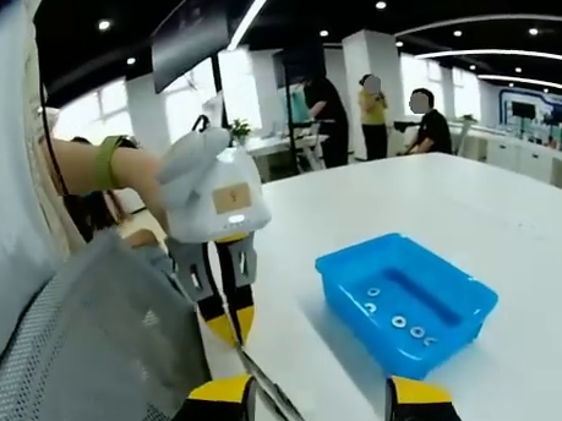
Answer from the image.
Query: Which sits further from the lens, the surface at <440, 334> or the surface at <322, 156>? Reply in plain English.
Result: Farther: the surface at <322, 156>
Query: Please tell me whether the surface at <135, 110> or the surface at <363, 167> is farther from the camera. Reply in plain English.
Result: The surface at <135, 110> is further.
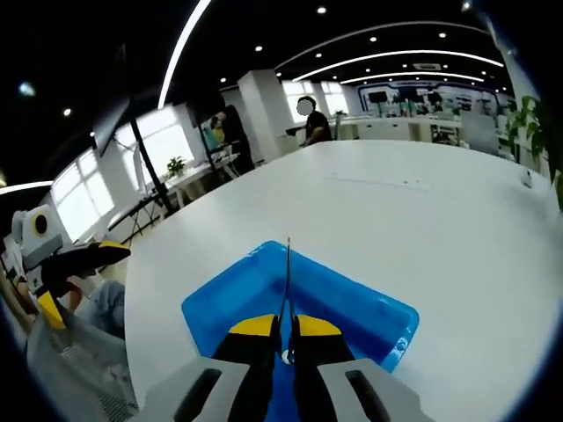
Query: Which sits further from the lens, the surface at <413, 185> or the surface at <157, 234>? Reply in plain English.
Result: Farther: the surface at <157, 234>
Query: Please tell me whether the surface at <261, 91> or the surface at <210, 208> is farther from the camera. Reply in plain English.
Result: The surface at <261, 91> is further.
